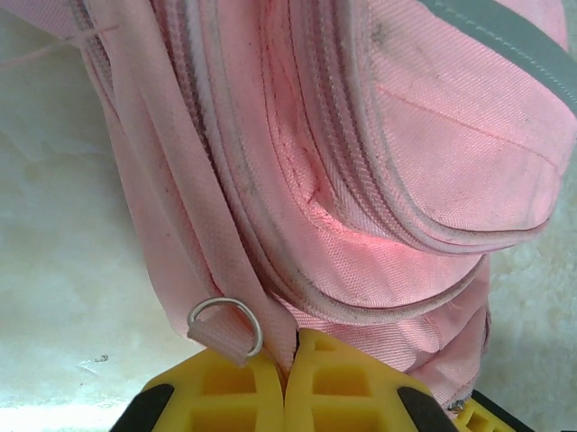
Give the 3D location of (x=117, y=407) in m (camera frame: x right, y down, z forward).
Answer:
(-0.083, 0.095, 0.177)

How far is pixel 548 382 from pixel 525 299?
0.417ft

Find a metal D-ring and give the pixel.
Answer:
(225, 321)

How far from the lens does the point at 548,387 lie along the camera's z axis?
43.4cm

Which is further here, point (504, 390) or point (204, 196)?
point (504, 390)

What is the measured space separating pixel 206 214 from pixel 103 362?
0.458 ft

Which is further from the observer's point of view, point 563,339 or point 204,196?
point 563,339

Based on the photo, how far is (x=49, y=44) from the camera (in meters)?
0.159

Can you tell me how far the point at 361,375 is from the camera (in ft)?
0.229

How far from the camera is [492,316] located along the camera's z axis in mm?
363

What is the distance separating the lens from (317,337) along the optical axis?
0.275 ft

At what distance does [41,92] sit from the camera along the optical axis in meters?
0.158

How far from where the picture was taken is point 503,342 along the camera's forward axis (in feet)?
1.233

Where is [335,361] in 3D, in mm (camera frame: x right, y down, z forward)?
(11, 30, 73)

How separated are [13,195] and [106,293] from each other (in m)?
0.060

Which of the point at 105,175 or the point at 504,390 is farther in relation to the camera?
the point at 504,390

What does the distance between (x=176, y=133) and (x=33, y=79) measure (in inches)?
5.03

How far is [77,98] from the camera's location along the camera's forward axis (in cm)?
16.6
